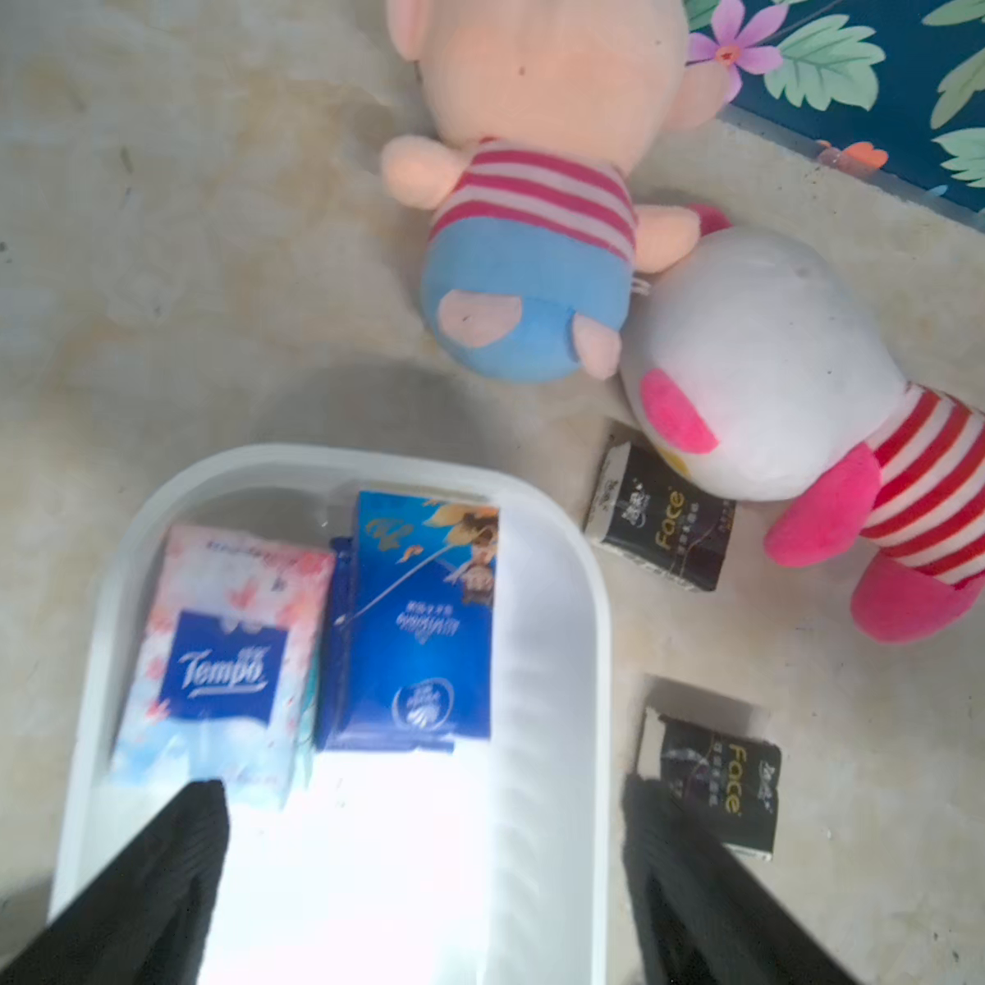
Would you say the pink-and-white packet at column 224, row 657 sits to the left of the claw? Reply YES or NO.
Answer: YES.
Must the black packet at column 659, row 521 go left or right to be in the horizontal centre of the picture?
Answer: Left.
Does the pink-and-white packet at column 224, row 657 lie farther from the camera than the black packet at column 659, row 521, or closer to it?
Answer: Closer.
